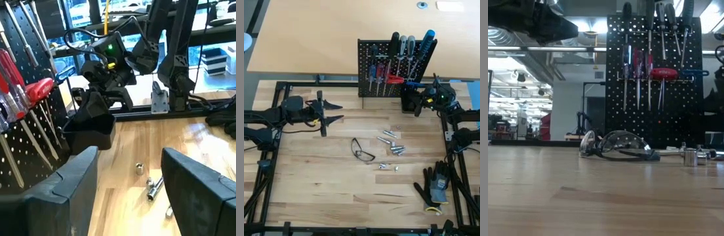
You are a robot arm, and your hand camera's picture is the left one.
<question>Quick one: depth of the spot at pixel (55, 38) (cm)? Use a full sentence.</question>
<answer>The spot at pixel (55, 38) is at a depth of 327.8 centimetres.</answer>
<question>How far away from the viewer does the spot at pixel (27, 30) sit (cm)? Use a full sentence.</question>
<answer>Seen from the camera, the spot at pixel (27, 30) lies at a depth of 35.6 centimetres.</answer>
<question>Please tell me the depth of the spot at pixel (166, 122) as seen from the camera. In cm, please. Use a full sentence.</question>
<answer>The range from the camera to the spot at pixel (166, 122) is 63.8 centimetres.</answer>
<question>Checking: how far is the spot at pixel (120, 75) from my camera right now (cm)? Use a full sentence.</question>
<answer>Looking through the camera, the spot at pixel (120, 75) is about 53.0 centimetres away.</answer>
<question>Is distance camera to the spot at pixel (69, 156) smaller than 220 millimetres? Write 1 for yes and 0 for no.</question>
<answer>0</answer>
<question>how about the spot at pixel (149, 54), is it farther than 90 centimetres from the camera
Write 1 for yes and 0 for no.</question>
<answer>0</answer>
